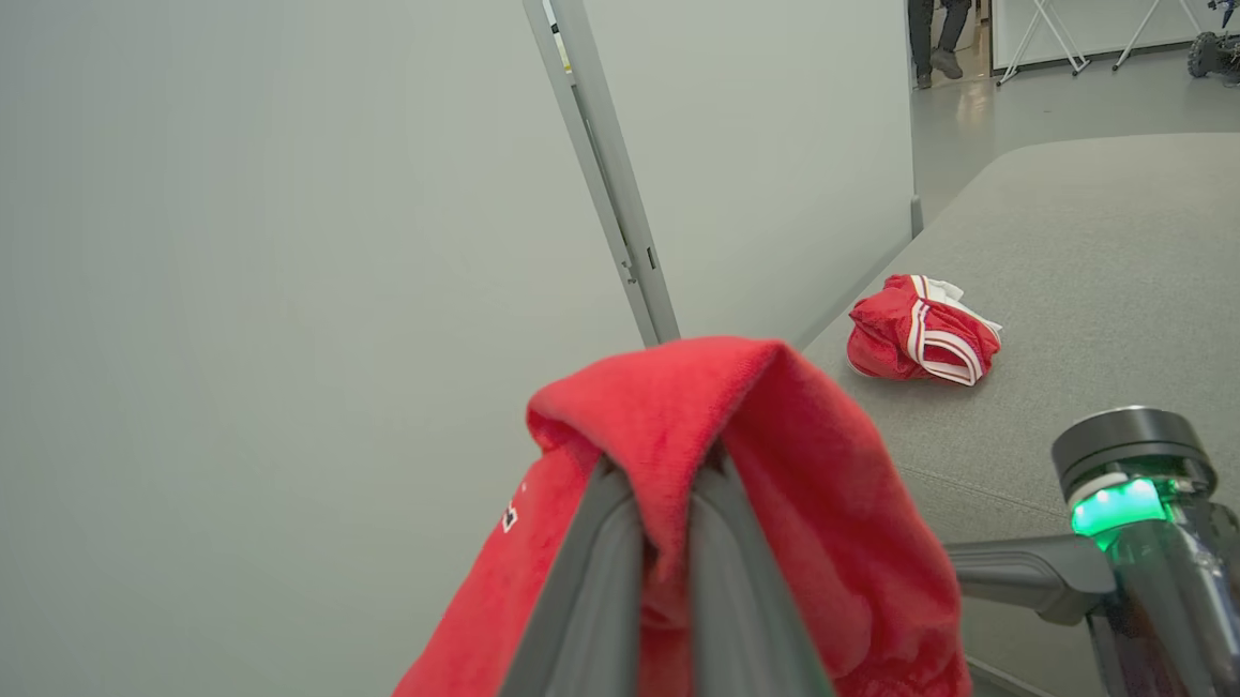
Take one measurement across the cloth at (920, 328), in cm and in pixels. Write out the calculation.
True size ≈ 14.5 cm
Edges: (855, 323), (999, 334)
Apparent size = √((999 − 855)² + (334 − 323)²) = 144 px
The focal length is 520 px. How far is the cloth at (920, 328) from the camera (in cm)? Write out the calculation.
Depth = focal length × true size ÷ apparent size = 520 × 14.5 ÷ 144 = 52.4 cm
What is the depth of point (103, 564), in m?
0.46
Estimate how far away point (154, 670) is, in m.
0.51
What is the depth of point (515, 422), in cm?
72.7
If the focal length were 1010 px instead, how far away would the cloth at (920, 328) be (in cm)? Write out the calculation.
Depth = focal length × true size ÷ apparent size = 1010 × 14.5 ÷ 144 = 101.7 cm
